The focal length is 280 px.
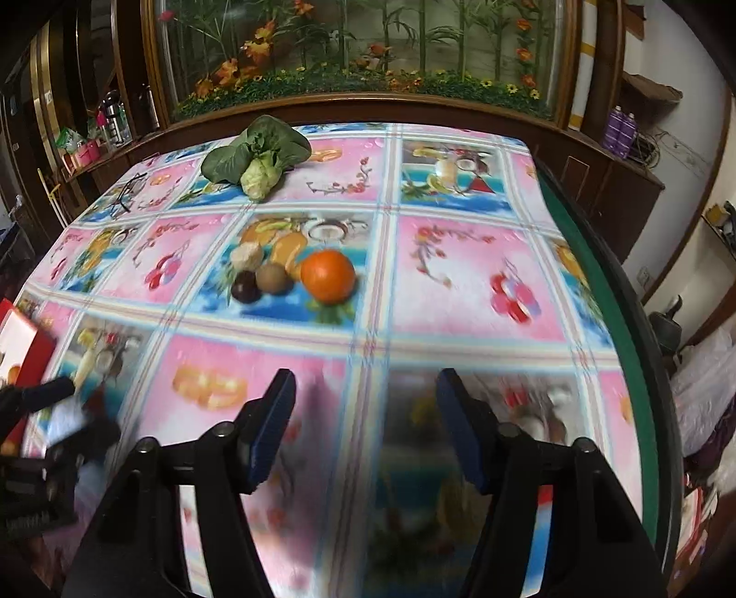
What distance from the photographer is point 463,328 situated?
15.9cm

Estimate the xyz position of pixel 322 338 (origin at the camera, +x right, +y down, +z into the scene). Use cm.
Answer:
(-2.3, 2.0, 15.6)

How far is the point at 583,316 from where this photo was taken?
6.33 inches

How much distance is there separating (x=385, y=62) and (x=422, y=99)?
210 mm

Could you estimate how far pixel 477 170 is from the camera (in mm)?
278

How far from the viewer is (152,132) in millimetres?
917

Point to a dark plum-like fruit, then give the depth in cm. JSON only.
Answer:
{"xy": [244, 286], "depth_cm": 16.4}

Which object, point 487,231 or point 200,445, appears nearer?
point 200,445

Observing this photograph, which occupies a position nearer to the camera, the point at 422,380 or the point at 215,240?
the point at 422,380

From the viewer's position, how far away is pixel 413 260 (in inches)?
7.77

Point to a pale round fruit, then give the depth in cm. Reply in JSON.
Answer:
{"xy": [246, 255], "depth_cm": 18.4}

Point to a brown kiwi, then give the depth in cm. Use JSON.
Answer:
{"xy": [274, 277], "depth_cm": 16.5}

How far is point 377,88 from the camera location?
81.1 centimetres

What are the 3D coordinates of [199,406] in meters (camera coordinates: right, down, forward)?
(-0.089, 0.055, 0.127)

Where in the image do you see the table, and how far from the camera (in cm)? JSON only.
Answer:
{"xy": [598, 285], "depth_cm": 18.1}

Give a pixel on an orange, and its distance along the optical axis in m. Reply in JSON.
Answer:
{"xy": [328, 276], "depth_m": 0.153}

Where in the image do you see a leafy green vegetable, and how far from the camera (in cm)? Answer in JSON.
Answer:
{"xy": [258, 157], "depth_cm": 24.5}

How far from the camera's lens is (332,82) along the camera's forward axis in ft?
2.691

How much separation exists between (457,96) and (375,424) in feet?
3.587

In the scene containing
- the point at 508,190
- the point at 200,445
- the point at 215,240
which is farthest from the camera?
the point at 508,190

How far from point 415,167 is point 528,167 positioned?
0.474 ft

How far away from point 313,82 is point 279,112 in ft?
0.578

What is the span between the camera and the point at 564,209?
0.848 ft
